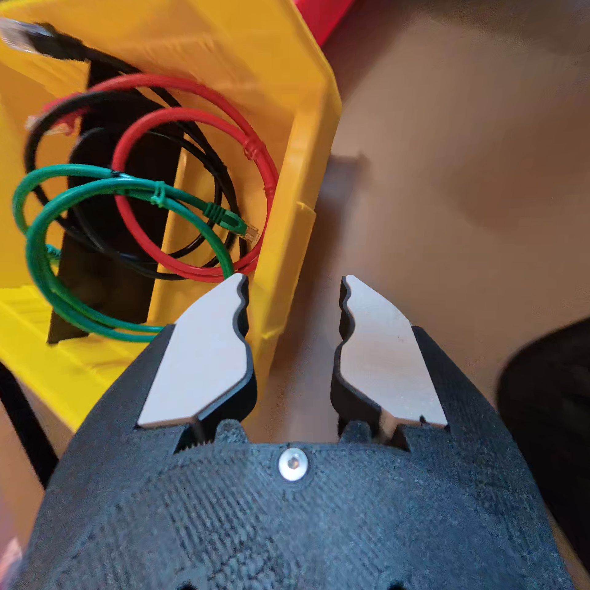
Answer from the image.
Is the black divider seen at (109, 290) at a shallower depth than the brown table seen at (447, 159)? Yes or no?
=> No.
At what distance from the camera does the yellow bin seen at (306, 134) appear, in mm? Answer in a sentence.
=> The distance from the camera to the yellow bin seen at (306, 134) is 128 mm.
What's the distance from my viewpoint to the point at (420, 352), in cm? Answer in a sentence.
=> Along the camera's viewing axis, the point at (420, 352) is 8.1 cm out.
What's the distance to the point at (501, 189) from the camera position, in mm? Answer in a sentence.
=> The camera sees the point at (501, 189) at a depth of 137 mm.
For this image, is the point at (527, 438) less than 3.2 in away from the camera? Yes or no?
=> No.
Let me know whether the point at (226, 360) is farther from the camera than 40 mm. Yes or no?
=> Yes.
